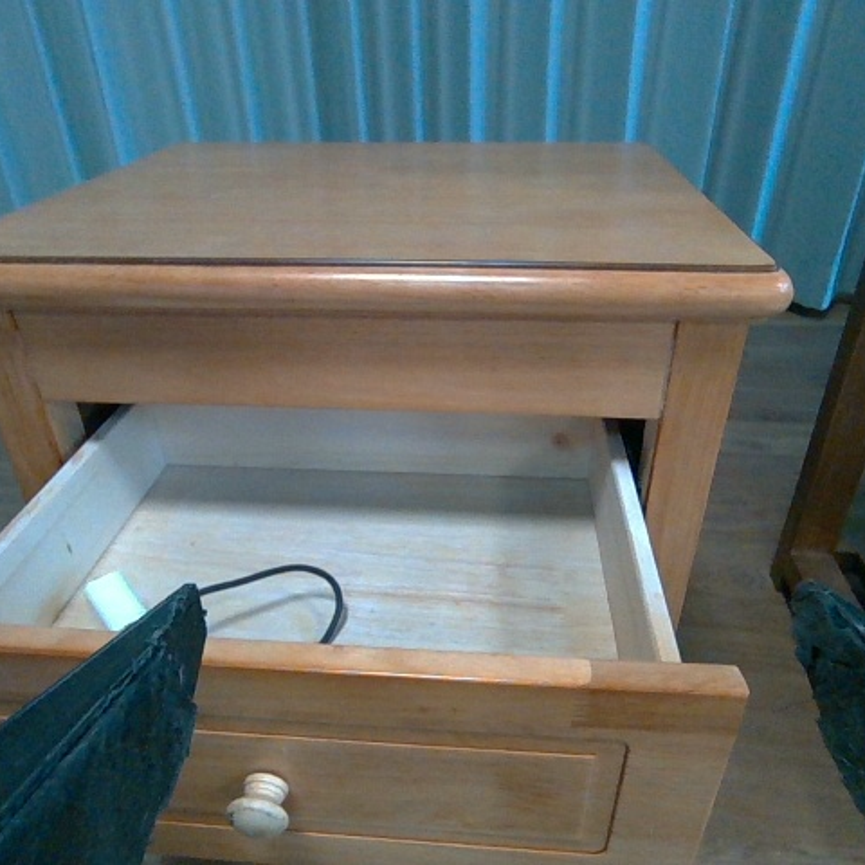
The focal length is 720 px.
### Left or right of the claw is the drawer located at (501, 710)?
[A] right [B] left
[A]

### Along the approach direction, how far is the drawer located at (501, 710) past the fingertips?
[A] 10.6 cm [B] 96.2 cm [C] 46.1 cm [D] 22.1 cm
[A]

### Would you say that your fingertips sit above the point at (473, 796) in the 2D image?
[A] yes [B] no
[A]

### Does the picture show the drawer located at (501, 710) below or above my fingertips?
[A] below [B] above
[A]

